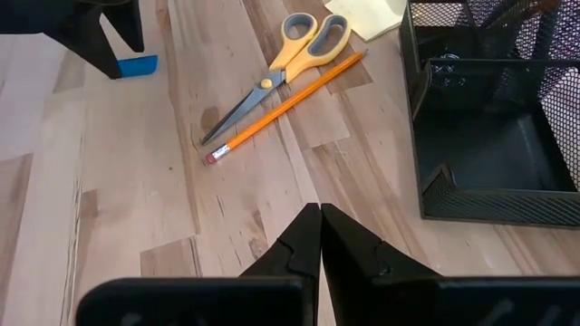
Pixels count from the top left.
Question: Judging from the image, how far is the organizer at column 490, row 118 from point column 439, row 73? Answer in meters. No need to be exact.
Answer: Around 0.07m, point to point.

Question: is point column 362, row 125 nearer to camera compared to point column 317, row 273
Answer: no

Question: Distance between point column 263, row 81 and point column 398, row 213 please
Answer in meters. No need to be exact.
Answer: Just about 0.16m.

